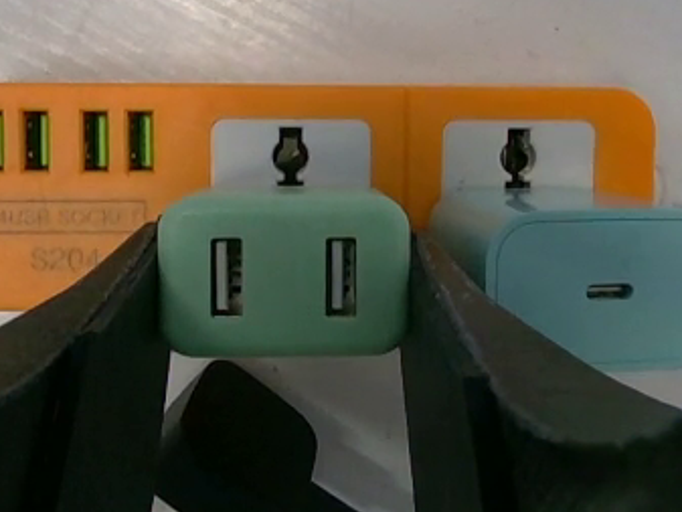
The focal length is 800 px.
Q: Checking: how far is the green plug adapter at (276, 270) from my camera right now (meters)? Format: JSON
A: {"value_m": 0.126}
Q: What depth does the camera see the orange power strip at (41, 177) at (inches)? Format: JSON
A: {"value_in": 6.5}
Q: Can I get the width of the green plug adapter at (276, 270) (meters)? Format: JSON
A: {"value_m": 0.027}
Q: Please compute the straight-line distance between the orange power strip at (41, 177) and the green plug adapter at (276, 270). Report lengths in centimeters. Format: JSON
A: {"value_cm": 6.7}
